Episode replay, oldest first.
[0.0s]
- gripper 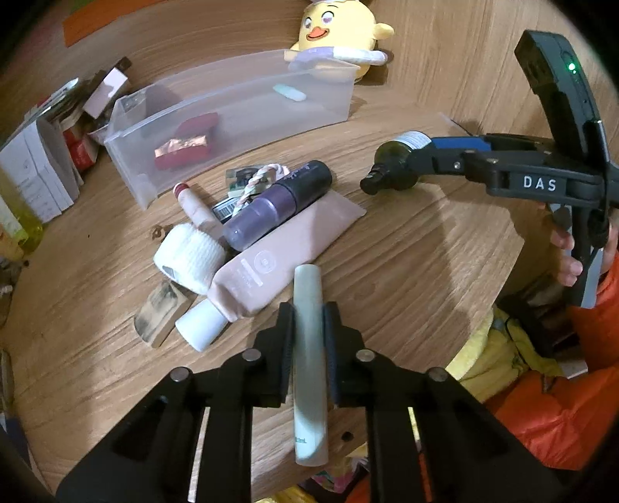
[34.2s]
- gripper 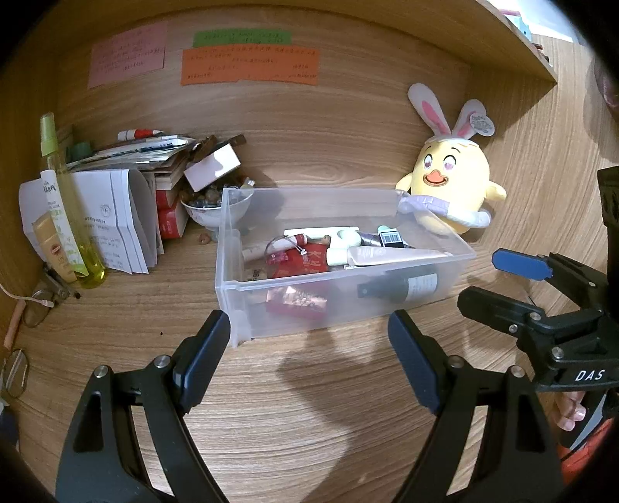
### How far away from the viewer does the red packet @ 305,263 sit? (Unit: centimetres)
about 27.4 centimeters

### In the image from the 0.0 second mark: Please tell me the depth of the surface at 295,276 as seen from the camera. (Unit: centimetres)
about 13.3 centimeters

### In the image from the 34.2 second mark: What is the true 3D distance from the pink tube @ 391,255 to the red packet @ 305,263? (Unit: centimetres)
about 9.8 centimeters

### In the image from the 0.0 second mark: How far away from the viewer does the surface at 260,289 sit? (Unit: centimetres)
about 12.7 centimeters

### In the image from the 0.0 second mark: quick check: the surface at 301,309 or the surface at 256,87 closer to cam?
the surface at 301,309

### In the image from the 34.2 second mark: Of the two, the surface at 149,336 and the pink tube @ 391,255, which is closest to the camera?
the surface at 149,336

